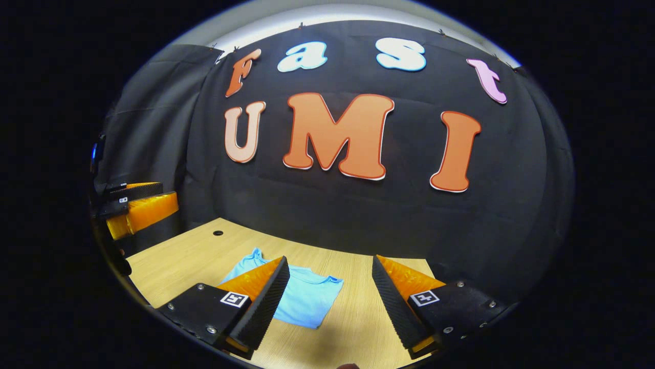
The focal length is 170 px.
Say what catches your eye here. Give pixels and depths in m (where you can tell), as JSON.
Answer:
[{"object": "table", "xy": [174, 266]}, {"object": "shirt", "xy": [307, 297], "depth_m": 0.350}, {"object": "black cloth wall", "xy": [358, 215], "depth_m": 0.560}]

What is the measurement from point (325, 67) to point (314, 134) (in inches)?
12.44

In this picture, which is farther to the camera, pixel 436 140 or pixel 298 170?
pixel 298 170

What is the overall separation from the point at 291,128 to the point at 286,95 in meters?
0.161

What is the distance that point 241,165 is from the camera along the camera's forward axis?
63.5 centimetres

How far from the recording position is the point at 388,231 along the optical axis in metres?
0.553

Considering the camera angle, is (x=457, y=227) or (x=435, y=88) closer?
(x=435, y=88)

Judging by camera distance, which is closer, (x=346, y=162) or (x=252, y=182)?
(x=346, y=162)

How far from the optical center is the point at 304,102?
0.496 meters

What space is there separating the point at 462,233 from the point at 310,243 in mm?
638

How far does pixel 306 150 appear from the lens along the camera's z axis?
1.751ft

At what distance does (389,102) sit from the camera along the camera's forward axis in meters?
0.431

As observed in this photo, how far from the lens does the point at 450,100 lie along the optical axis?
1.210 feet

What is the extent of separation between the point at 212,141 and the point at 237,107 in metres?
0.235

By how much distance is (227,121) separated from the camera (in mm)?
610

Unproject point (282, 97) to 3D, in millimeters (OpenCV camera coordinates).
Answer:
(-177, -394, 518)

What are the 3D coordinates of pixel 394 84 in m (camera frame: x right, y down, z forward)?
(0.220, -0.397, 0.411)

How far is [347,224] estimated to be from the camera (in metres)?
0.583
